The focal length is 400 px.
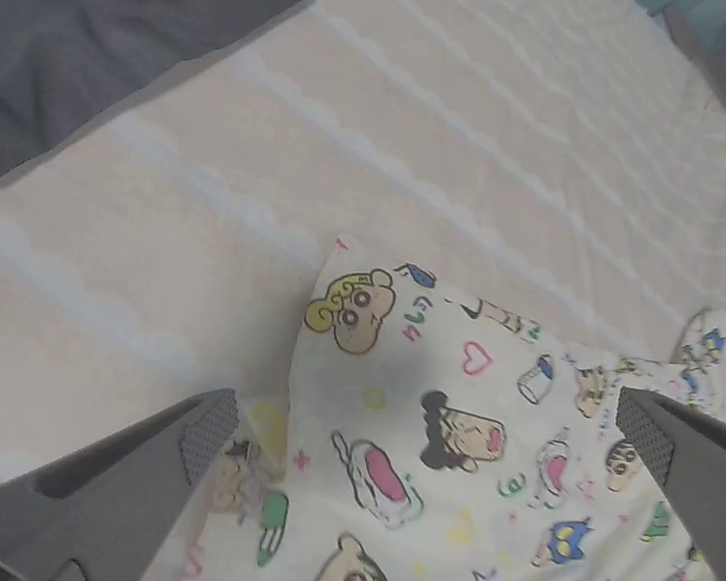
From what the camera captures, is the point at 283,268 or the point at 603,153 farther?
the point at 603,153

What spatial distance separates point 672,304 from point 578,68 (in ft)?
1.055

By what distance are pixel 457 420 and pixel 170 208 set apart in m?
0.187

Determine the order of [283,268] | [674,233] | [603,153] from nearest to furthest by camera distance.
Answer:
[283,268]
[603,153]
[674,233]

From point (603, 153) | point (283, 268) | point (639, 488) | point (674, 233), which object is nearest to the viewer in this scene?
point (283, 268)

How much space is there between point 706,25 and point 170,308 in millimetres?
1757

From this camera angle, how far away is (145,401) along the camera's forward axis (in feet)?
0.548

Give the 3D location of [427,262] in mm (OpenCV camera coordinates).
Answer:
(38, -16, 243)

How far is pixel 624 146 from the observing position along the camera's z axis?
42.5cm

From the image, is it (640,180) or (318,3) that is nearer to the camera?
(318,3)

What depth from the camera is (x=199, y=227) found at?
0.618ft

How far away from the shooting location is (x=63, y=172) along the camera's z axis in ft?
0.532

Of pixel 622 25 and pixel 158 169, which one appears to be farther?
pixel 622 25

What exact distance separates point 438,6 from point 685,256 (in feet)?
1.495

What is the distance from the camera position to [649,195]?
16.88 inches

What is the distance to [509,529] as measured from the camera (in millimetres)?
229

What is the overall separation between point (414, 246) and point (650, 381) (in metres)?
0.264

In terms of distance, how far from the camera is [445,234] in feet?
0.832

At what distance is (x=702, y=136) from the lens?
57.7cm

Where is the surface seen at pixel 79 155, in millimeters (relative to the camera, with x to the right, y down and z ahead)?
(-137, -56, 166)

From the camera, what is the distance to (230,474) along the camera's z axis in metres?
0.166

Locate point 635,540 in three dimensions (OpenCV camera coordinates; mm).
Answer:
(213, 222, 273)
